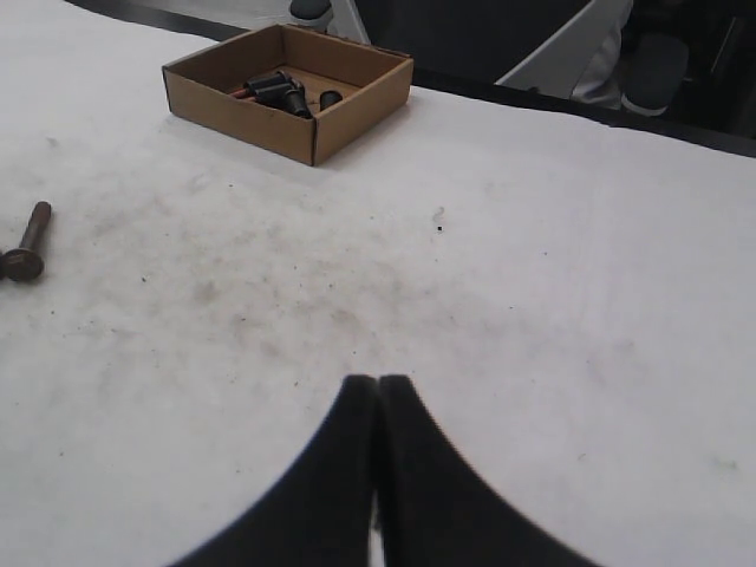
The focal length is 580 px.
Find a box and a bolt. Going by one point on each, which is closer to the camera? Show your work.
Box: at (354, 111), depth ~ 46.3 cm
Bolt: at (27, 239), depth ~ 33.9 cm
Comparison: 33.9 < 46.3
Closer to the camera: bolt
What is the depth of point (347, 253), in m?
0.366
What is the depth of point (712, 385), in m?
0.302
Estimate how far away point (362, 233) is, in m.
0.384
